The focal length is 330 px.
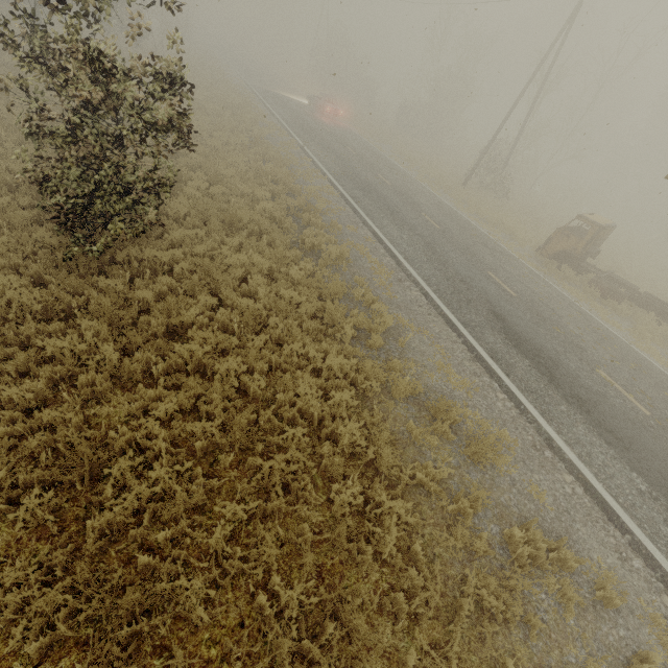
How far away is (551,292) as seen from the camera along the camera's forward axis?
1321cm

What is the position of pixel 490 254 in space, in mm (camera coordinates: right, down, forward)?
(6734, -3446, 14414)

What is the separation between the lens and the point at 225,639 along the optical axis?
136 inches

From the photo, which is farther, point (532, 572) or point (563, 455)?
point (563, 455)

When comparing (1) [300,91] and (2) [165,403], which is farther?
(1) [300,91]

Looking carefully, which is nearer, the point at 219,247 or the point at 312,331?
the point at 312,331

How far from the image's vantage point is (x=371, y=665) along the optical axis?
3.79m

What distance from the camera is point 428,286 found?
10.7 meters

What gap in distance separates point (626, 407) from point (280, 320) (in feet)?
29.5

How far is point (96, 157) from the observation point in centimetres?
616

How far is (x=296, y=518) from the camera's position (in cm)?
480

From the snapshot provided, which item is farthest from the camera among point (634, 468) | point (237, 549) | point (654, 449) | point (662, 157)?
point (662, 157)

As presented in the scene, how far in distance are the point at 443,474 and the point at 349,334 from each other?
3.38 metres

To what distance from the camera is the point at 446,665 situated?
368 cm

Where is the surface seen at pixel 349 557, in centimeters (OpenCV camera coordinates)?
(21, 309, 461)

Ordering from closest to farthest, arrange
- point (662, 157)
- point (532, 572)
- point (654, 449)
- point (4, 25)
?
point (532, 572), point (4, 25), point (654, 449), point (662, 157)

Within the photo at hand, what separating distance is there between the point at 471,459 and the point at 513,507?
953 millimetres

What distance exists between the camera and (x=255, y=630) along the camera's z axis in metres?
3.79

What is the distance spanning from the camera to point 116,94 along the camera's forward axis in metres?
5.47

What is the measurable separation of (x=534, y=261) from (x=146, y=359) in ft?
56.8
